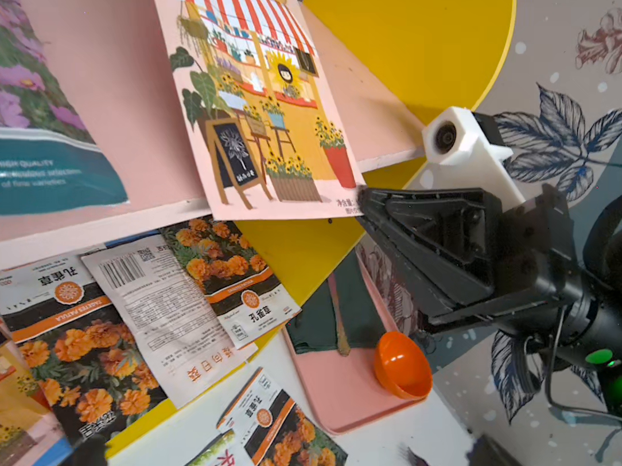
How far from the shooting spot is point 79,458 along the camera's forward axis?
0.082 metres

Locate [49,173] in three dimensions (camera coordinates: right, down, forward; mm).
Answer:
(-77, -16, 109)

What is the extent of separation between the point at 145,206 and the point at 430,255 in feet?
0.479

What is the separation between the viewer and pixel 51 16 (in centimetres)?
16.2

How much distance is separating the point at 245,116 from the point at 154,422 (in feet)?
1.372

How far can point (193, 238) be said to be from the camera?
0.475 metres

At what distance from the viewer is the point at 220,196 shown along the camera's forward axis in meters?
0.148

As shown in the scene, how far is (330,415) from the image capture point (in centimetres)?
60.1

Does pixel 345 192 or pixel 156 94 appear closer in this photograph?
pixel 156 94

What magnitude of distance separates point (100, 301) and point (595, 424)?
2.582 ft

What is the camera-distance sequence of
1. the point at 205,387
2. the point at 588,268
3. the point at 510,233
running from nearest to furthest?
the point at 510,233, the point at 588,268, the point at 205,387

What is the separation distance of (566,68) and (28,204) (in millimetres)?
728

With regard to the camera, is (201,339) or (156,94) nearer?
(156,94)

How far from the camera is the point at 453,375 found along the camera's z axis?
827 mm

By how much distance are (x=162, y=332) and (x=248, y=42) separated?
28.2 centimetres

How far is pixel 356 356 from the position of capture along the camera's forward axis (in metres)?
0.706

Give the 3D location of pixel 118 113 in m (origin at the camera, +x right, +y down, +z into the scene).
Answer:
(-0.076, -0.044, 0.147)

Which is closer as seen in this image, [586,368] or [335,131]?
[335,131]

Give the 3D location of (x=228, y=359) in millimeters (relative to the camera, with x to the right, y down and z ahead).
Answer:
(-87, 124, 401)

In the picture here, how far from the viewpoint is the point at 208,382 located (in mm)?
369

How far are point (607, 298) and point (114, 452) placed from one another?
472 mm

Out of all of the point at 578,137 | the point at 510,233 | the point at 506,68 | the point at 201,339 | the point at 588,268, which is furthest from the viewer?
the point at 506,68

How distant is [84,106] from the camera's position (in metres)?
0.139
